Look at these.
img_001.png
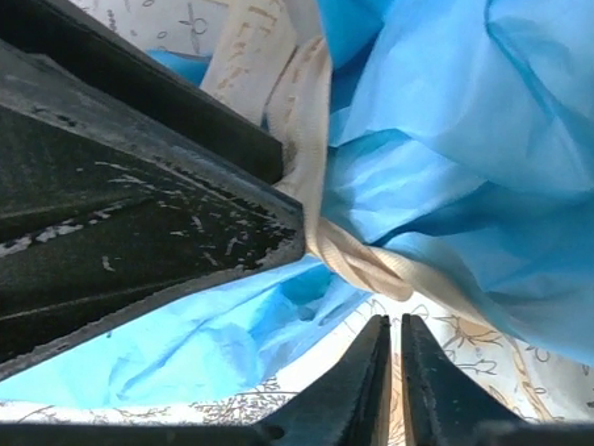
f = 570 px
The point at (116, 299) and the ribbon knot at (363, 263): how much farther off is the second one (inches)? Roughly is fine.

Close to 1 inch.

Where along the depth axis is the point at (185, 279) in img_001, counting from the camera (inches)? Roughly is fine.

Somewhere near 5 inches.

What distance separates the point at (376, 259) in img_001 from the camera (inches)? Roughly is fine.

The camera is 6 inches from the point at (376, 259) in img_001.

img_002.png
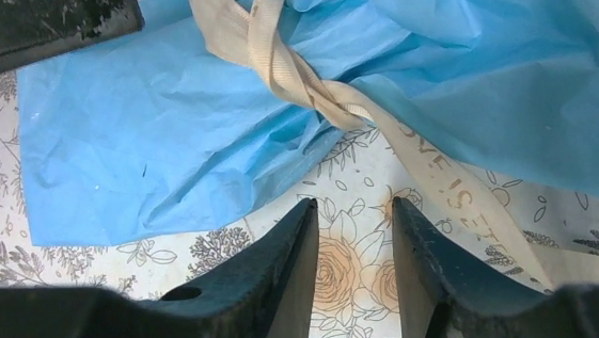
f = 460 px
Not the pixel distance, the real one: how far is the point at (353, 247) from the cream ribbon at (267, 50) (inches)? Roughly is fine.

Roughly 4 inches.

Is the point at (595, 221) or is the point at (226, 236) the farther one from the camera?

That would be the point at (226, 236).

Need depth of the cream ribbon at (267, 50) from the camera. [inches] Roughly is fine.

It's 7 inches away.

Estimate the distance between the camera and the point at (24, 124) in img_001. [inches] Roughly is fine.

Roughly 4 inches.

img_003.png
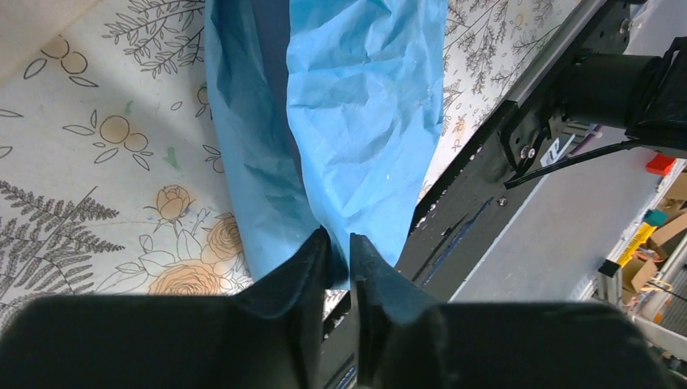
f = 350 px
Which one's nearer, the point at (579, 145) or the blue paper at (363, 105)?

Going with the blue paper at (363, 105).

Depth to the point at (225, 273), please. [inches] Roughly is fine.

Approximately 8 inches.

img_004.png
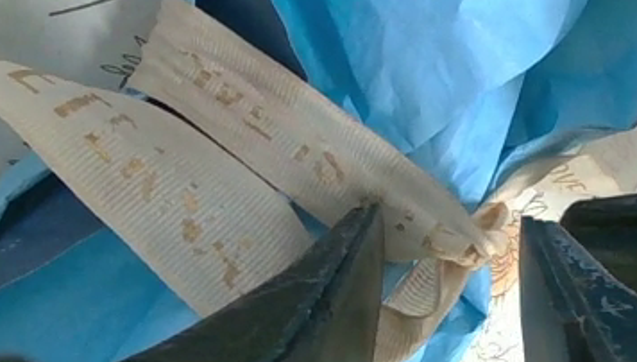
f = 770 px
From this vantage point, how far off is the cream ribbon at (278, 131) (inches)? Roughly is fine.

About 6 inches.

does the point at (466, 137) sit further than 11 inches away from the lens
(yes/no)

No.

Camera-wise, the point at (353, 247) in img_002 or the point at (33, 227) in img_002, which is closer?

The point at (353, 247) in img_002 sits closer.

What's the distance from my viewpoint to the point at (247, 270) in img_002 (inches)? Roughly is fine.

About 4 inches from the camera.

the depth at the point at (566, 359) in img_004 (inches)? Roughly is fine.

3 inches or so.

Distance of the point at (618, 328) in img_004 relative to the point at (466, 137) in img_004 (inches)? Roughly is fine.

I get 3 inches.

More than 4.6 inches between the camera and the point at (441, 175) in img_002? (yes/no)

Yes.

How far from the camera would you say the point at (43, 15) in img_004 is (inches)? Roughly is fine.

Looks like 7 inches.

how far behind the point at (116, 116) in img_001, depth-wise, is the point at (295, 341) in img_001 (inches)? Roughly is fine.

About 3 inches.

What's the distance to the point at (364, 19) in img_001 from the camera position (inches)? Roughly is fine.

Its depth is about 6 inches.

